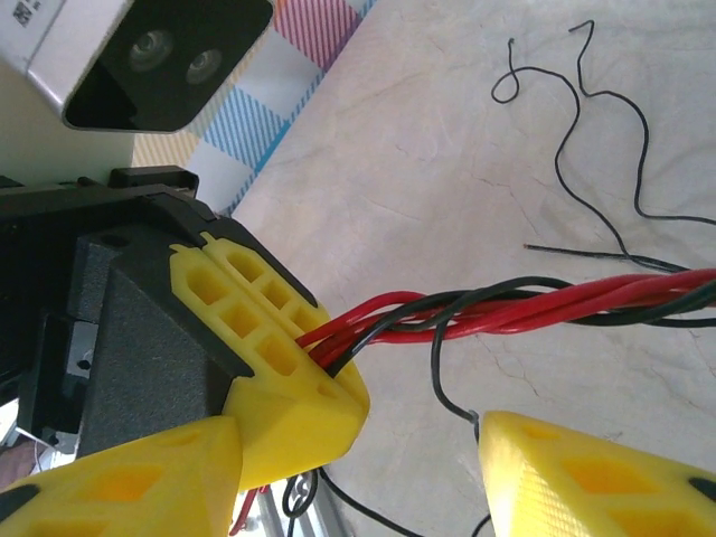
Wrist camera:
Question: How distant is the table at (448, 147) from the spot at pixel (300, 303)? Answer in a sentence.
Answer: As the crow flies, the spot at pixel (300, 303) to the table at (448, 147) is 26.6 centimetres.

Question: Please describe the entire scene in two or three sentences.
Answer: Yellow and black robotic grippers are positioned over a pale, marbled surface, and one of them holds a bundle of red and black wires. Several loose black wires lie on the surface, and a silver device with a dark face and two lenses is visible in the upper left. A patterned material with striped patches in blue, pink and yellow appears behind the device.

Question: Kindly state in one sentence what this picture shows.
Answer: The picture shows a yellow and black gripper grasping a bundle of red and black wires above a pale surface, with the yellow fingers of another gripper in the foreground.

